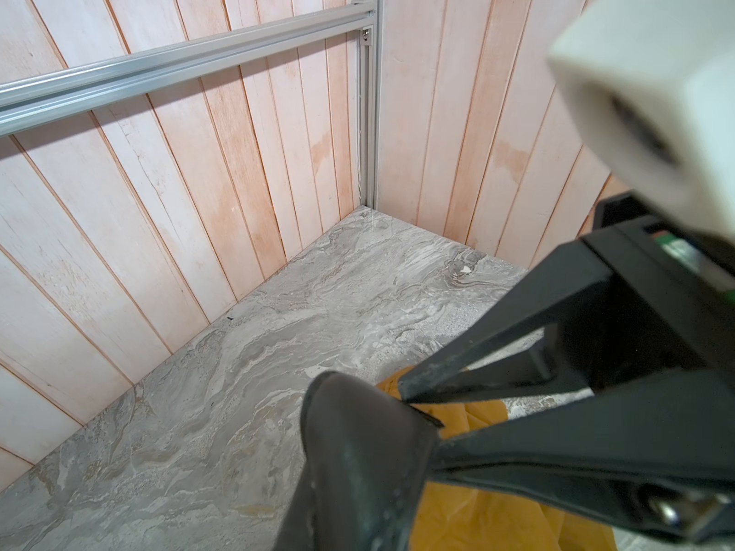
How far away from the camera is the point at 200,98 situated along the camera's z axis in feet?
1.285

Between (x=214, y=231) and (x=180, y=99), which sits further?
(x=214, y=231)

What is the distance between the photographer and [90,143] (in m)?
0.312

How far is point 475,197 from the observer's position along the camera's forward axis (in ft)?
2.152

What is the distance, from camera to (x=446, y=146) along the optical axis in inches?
24.89

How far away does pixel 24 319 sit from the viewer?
0.307 meters

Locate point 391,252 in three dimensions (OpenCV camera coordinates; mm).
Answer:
(47, -44, 663)

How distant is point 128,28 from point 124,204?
179mm

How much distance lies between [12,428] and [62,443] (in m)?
0.074

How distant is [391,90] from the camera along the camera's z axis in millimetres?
630

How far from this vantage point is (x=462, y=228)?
2.336 ft

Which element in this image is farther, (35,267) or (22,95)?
(35,267)

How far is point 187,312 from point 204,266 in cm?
7.9

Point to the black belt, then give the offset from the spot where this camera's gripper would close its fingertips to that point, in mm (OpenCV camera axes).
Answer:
(358, 457), offset (7, -15, -27)

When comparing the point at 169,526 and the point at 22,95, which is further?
the point at 169,526

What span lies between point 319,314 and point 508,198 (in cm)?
41.5

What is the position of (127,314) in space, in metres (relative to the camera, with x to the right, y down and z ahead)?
(-0.341, 0.052, 0.404)

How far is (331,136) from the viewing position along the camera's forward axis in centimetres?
61.9
